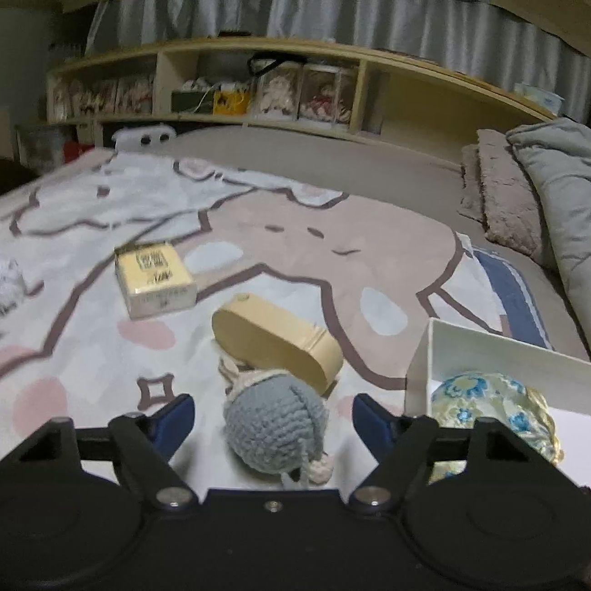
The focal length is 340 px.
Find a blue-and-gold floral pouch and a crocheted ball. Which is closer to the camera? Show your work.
Blue-and-gold floral pouch: at (467, 397), depth ≈ 17.4 cm
Crocheted ball: at (277, 419), depth ≈ 14.7 cm
Comparison: 14.7 < 17.4
Closer to the camera: crocheted ball
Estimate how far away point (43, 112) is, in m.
1.187
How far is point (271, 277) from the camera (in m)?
0.305
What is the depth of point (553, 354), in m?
0.183
